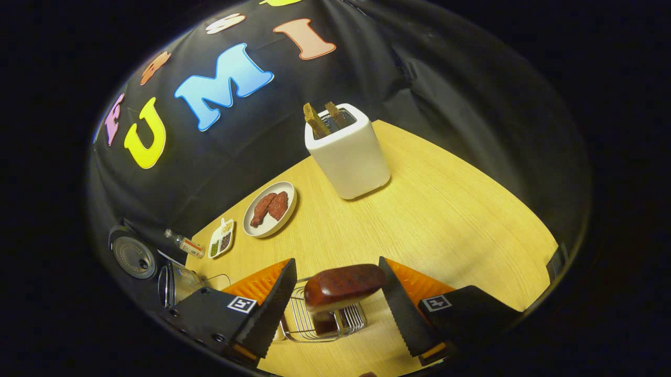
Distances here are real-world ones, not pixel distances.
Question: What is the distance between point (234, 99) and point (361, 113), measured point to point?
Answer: 0.514 metres

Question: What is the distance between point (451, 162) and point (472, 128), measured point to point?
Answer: 0.383 metres

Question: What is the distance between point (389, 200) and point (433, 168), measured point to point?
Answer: 0.126 metres

